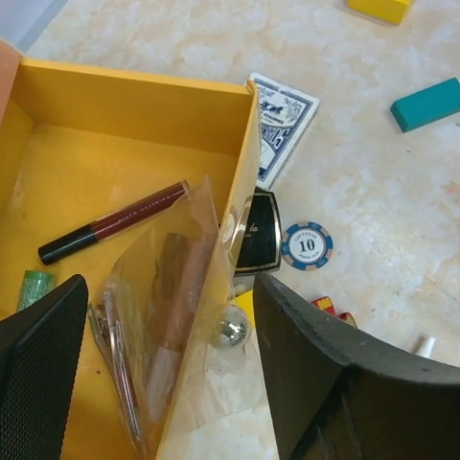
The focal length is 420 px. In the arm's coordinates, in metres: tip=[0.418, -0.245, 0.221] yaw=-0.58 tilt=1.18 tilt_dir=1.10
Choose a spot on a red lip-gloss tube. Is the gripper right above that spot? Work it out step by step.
Red lip-gloss tube: pixel (87, 235)
Spot straight below the gripper: (233, 325)
Offset right in the image ≈ -0.076 m
Offset up in the image ≈ 0.048 m
Image right, in the arm's axes = (cos(yaw), sin(yaw)) = (cos(-0.58), sin(-0.58)) = (0.836, -0.548)
Image up, in the arm's axes = (-sin(yaw), cos(yaw)) = (0.548, 0.836)
Move = offset right × image right + offset up × image up = -0.076 × (0.836, -0.548) + 0.048 × (0.548, 0.836) = (-0.037, 0.082) m
New position = tip + move = (0.418, -0.245) + (-0.037, 0.082) = (0.381, -0.163) m
Length of the move = √((-0.037)² + 0.082²) = 0.090 m
Lined up (within 0.02 m)? 0.090 ≥ 0.02, so no
